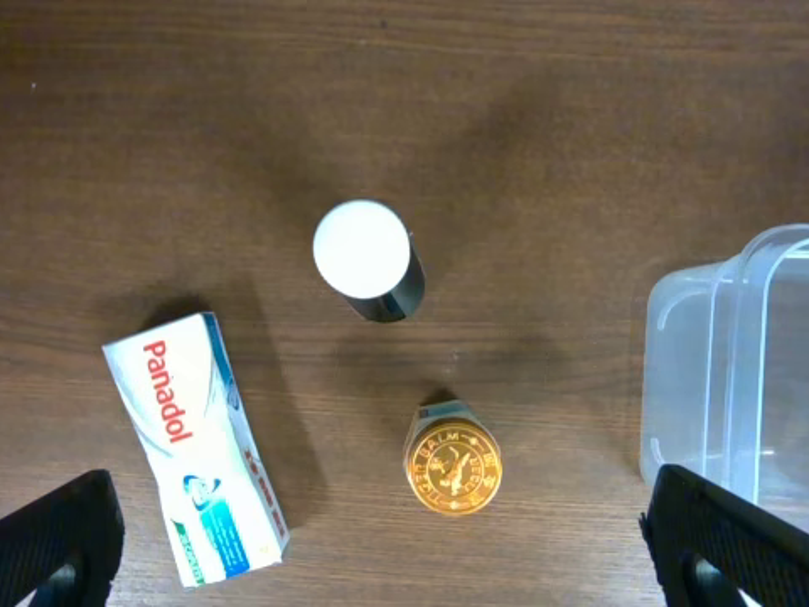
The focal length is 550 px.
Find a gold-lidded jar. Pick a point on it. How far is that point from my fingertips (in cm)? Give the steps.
Where the fingertips would meet: pixel (383, 498), depth: about 9.5 cm
Gold-lidded jar: pixel (452, 464), depth: about 22.5 cm
Forward = object depth - fingertip depth = 22.5 - 9.5 = 13.0 cm
Right of the fingertips: about 2.7 cm
Down from the fingertips: about 3.2 cm
Straight-line distance = sqrt(forward^2 + right^2 + down^2) = sqrt(13.0^2 + 2.7^2 + 3.2^2) = 13.7 cm
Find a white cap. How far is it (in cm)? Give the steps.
Position in the image: (363, 238)
Edges: (314, 249), (410, 249)
Span in pixels = 410 - 314 = 96 px
Physical span: about 3.0 cm
Distance from the camera = focal length * physical span / span in pixels = 550 * 3.0 / 96 = 17.2 cm
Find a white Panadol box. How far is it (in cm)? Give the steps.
Position in the image: (169, 363)
Edges: (157, 327), (240, 573)
Span in pixels = sqrt((240 - 157)^2 + (573 - 327)^2) = 260 px
Physical span: about 11.9 cm
Distance from the camera = focal length * physical span / span in pixels = 550 * 11.9 / 260 = 25.2 cm
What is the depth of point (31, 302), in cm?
28.6
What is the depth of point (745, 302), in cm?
17.7
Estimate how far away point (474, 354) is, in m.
0.278
